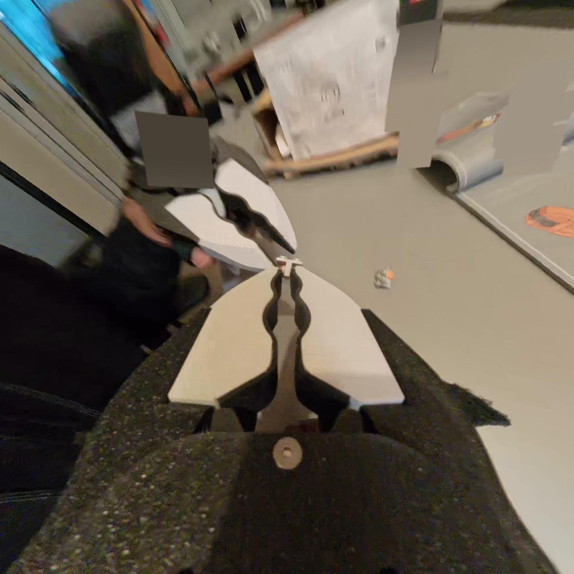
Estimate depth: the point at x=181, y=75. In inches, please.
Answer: 84.3in
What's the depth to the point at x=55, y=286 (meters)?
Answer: 0.259m
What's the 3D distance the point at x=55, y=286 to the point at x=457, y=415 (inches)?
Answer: 14.0in
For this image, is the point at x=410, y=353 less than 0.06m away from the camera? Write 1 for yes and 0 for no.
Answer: 0
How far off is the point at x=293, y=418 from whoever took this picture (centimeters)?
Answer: 19.7cm
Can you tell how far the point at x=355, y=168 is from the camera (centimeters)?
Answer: 34.0cm
